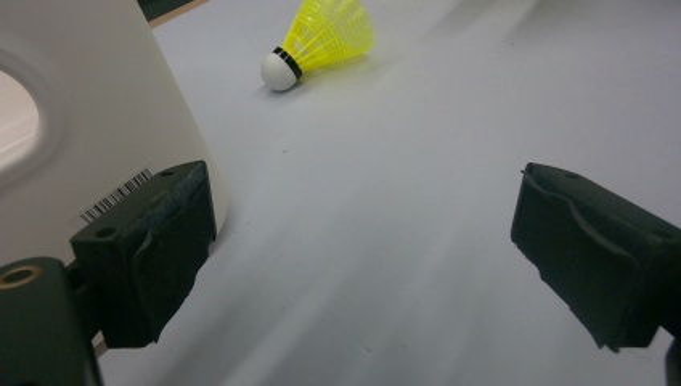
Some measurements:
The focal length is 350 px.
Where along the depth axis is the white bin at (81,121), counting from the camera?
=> about 10.9 cm
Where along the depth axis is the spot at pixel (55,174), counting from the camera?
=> about 10.6 cm
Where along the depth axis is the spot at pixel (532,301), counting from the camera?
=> about 13.2 cm
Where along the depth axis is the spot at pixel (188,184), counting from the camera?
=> about 8.6 cm
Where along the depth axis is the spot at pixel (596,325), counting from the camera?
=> about 7.0 cm
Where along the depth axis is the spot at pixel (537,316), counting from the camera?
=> about 12.9 cm
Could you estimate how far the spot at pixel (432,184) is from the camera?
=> about 18.0 cm
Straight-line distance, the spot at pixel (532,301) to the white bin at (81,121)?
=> about 16.9 cm
